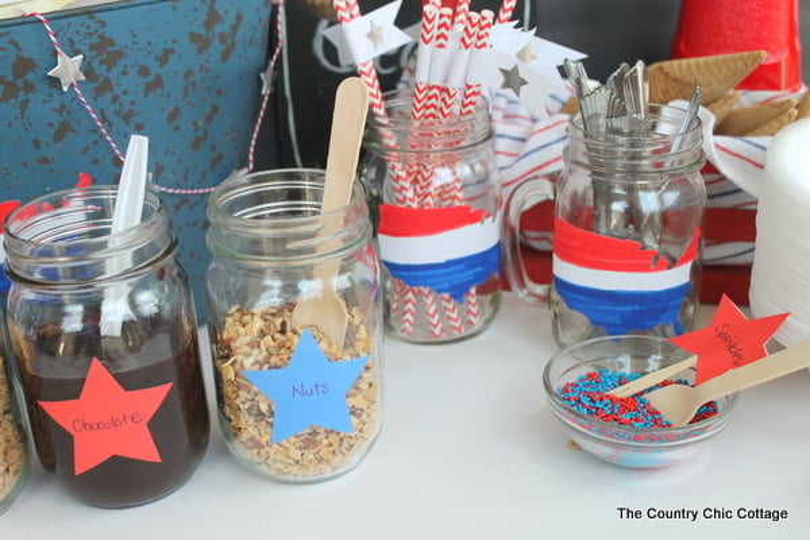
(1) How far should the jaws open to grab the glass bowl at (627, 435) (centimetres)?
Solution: 8.4
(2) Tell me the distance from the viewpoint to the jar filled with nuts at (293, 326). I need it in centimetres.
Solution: 69.3
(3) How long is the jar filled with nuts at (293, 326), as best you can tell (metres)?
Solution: 0.146
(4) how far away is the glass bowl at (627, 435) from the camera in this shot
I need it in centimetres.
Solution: 69.0
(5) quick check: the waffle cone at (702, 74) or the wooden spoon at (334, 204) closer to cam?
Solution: wooden spoon
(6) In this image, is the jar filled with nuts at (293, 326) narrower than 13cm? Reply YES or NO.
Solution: YES
